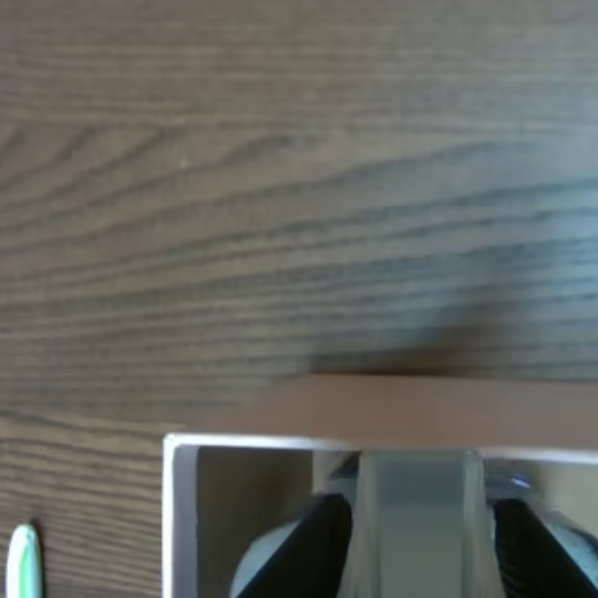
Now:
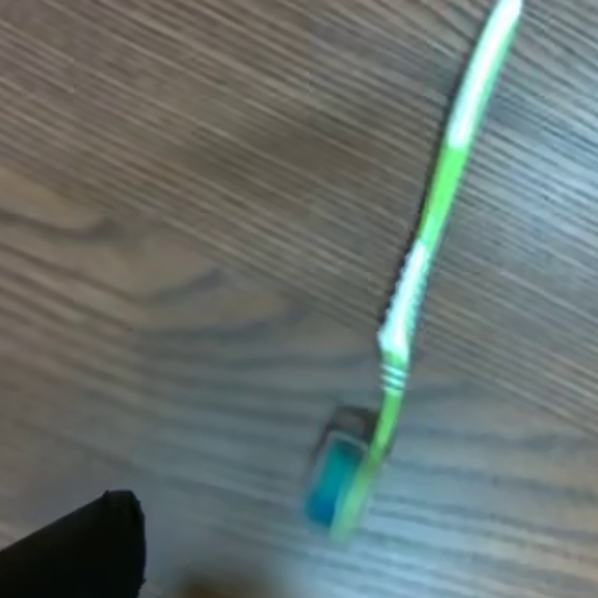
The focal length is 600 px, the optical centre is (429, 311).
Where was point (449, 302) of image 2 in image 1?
out of view
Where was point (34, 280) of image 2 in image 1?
out of view
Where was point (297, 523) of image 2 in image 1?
out of view
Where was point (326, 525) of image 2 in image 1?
out of view
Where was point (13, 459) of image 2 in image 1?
out of view
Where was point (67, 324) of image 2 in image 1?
out of view
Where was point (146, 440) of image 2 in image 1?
out of view
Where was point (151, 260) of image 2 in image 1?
out of view
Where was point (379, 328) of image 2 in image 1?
out of view
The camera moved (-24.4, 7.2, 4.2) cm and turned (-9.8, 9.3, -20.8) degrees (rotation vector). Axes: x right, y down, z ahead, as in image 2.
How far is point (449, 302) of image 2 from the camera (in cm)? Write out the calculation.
Match in image 1: out of view, so can't triangulate
Depth ≈ 20.2 cm
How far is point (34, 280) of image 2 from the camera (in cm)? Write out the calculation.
Match in image 1: out of view, so can't triangulate
Depth ≈ 20.0 cm
